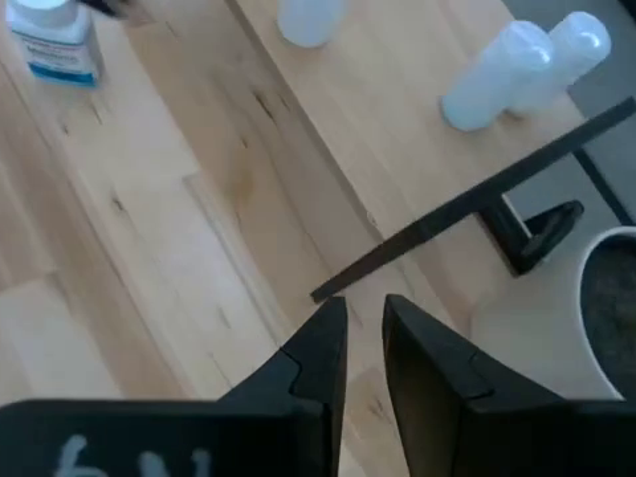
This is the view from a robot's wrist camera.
Q1. Camera distance of the blue label at 52,39? No need to be exact. Spell it out.
A1. thirty-one centimetres

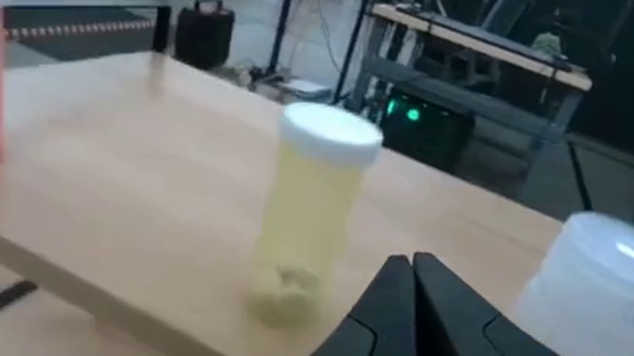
Q2. Camera distance of the yellow bottle at 314,206? No need to be exact. Spell it out.
A2. fourteen centimetres

